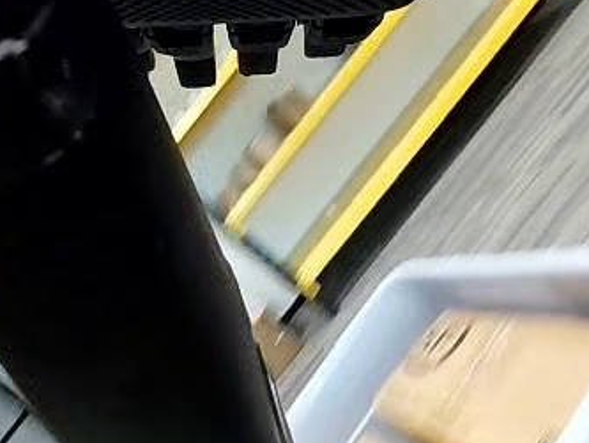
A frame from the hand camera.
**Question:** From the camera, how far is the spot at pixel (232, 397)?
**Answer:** Approx. 7.0 cm

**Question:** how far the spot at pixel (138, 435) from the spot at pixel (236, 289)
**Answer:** Approx. 2.3 cm

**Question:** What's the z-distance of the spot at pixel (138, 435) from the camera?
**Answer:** Approx. 6.7 cm

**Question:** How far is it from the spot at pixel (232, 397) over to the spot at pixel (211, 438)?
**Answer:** Approx. 0.7 cm

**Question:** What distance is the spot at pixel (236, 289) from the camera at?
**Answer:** Approx. 7.2 cm

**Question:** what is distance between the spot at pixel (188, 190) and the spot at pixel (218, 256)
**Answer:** Approx. 1.0 cm

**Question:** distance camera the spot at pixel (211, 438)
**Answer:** Approx. 7.1 cm

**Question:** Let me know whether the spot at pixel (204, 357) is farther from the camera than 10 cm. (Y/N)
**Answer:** N

